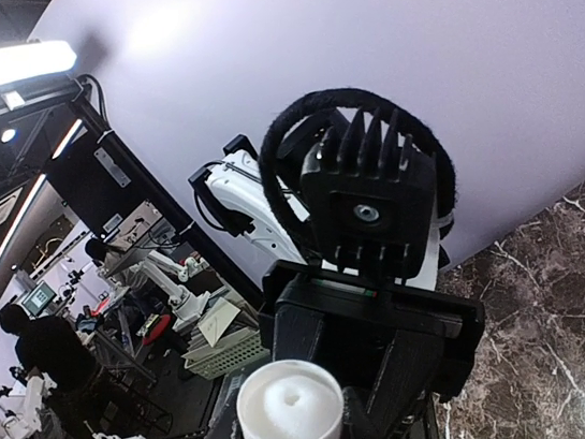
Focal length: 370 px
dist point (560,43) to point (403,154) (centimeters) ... 66.2
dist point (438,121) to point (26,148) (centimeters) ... 489.6
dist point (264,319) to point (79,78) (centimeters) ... 68.8
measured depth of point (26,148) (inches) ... 148.8
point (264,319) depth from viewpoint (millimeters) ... 174
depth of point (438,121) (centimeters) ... 58.1
